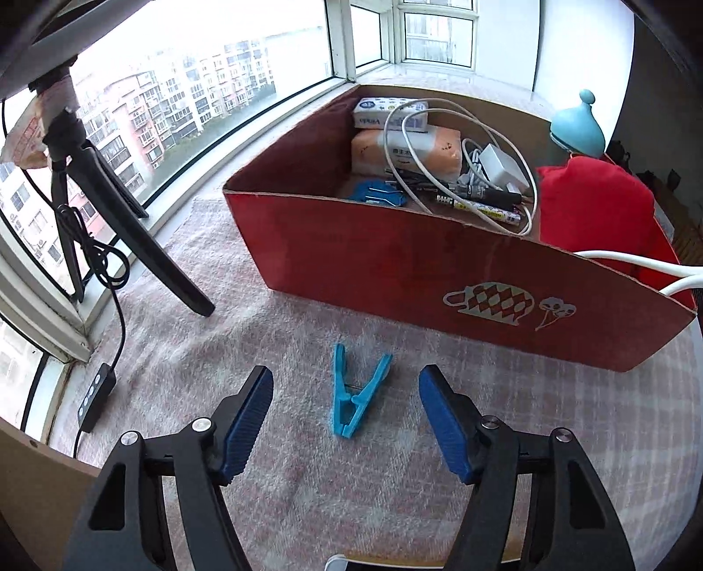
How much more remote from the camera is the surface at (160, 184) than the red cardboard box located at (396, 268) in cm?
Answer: Estimated 15.2cm.
